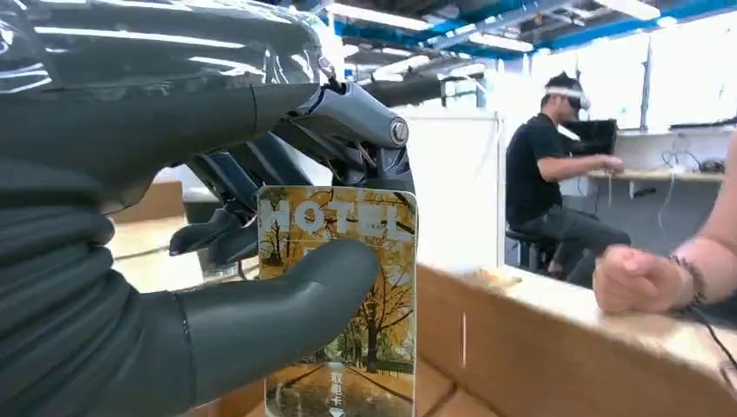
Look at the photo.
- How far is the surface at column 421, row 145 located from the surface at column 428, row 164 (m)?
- 0.029 metres
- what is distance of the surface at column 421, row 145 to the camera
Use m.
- 0.490 metres
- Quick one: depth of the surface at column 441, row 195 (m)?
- 0.521 metres
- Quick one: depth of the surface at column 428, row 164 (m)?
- 0.502 metres
